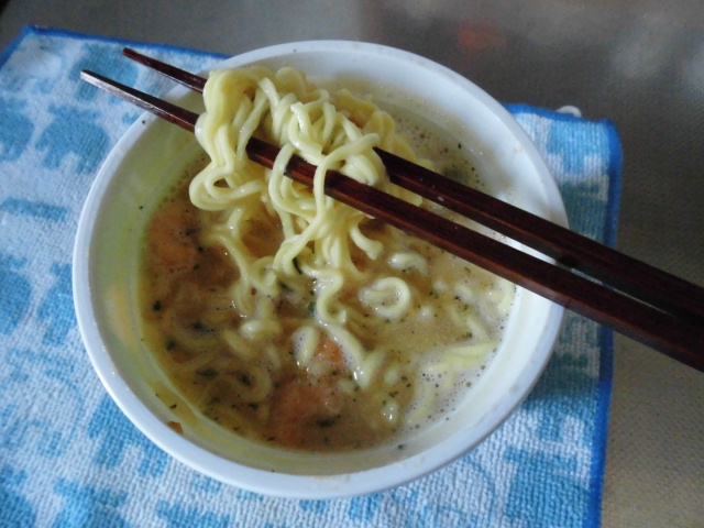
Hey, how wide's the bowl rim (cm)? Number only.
14
